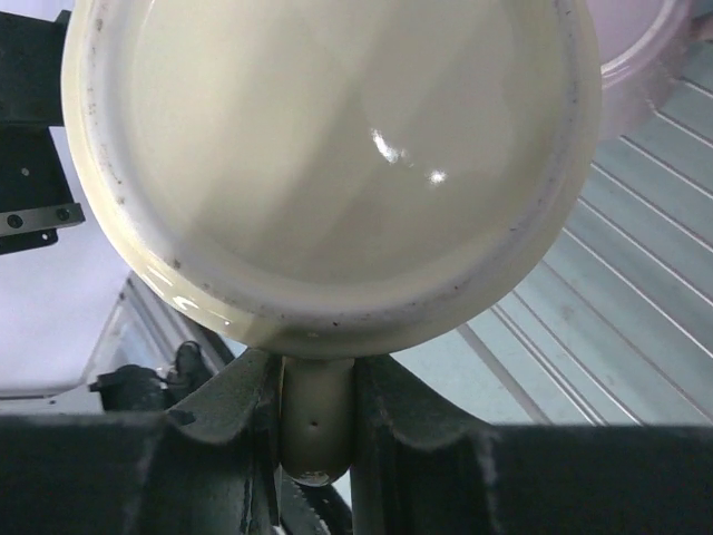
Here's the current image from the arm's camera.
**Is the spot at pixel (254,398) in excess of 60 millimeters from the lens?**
Yes.

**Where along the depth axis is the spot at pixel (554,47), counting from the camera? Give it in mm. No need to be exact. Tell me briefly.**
Around 82 millimeters.

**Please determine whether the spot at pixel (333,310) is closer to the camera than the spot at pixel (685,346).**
Yes.

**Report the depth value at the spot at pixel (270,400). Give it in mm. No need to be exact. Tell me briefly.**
82 millimeters.

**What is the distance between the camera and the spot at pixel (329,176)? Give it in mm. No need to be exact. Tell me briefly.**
About 81 millimeters from the camera.

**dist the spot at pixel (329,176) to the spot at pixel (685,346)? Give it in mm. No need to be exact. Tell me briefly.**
My estimate is 342 millimeters.

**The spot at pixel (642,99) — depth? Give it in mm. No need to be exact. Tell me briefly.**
296 millimeters or so.

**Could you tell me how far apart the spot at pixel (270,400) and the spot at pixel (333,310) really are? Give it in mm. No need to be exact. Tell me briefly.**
19 millimeters

